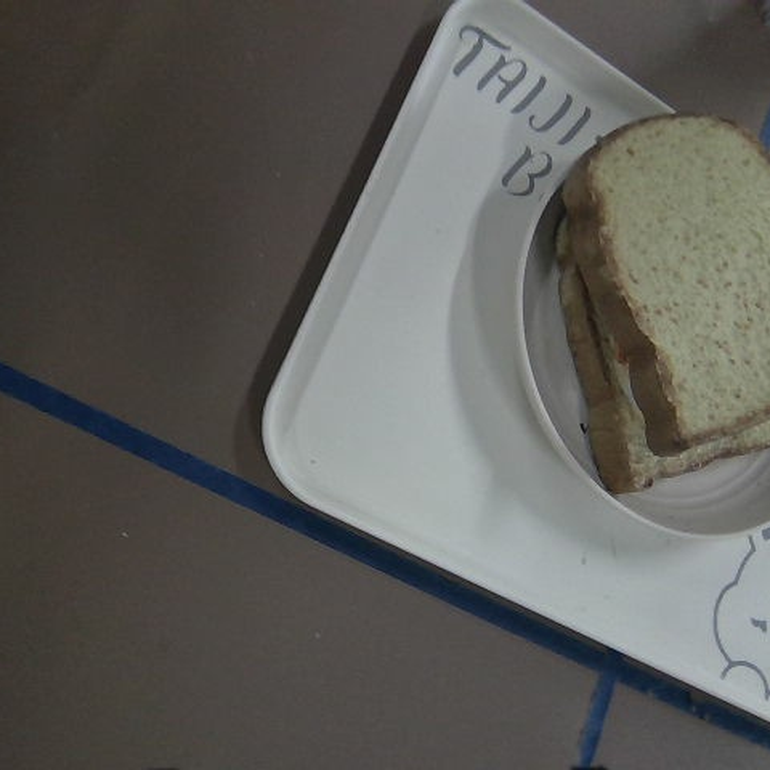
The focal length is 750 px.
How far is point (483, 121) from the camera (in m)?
0.36
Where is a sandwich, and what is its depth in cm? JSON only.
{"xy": [697, 289], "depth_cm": 31.5}
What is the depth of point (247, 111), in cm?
32.9
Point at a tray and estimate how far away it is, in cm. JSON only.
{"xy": [385, 419], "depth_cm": 32.9}
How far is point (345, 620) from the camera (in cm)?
31.5
